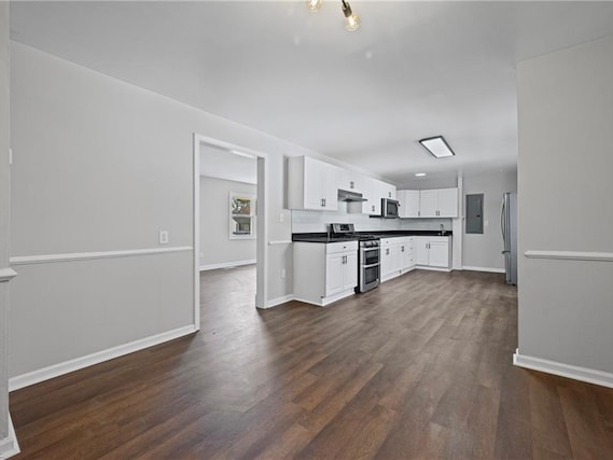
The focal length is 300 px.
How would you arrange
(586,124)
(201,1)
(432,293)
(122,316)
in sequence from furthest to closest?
(432,293), (122,316), (586,124), (201,1)

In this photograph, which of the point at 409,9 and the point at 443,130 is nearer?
the point at 409,9

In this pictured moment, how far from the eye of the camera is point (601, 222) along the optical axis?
2.03 meters

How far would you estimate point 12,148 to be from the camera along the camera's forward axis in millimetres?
2051

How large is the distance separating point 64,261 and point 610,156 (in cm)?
395

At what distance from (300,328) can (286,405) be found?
1382 mm

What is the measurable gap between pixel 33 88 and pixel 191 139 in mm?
1204

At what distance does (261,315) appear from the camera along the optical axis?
3.71 metres

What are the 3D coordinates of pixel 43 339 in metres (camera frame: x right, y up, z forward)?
(-1.90, -0.79, 2.19)

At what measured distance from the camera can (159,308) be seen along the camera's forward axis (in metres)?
2.86

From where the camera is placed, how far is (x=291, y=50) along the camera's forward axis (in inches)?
82.6

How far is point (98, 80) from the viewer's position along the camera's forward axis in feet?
8.00

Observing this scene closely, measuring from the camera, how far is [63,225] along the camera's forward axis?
7.48ft

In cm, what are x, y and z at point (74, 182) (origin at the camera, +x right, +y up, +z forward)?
(-179, 37, 234)

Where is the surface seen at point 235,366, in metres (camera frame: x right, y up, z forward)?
(-0.56, -1.08, 2.36)

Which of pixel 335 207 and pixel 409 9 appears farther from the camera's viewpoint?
pixel 335 207

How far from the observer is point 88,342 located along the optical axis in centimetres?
240

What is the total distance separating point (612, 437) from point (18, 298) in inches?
144

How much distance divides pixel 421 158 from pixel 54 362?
5.50 m

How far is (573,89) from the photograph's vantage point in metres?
2.11

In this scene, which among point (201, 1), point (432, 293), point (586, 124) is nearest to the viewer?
point (201, 1)

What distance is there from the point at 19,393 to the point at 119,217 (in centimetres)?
136
